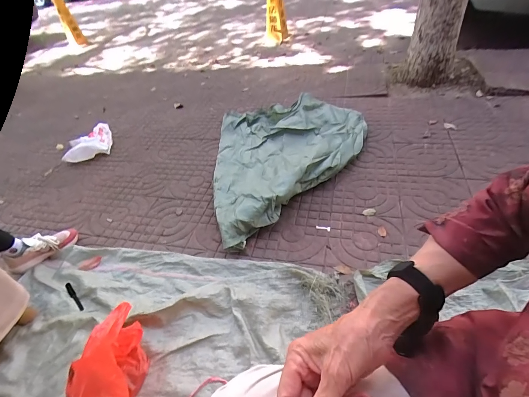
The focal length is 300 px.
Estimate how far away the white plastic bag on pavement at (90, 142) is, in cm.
160.5
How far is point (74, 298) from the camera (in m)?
0.96
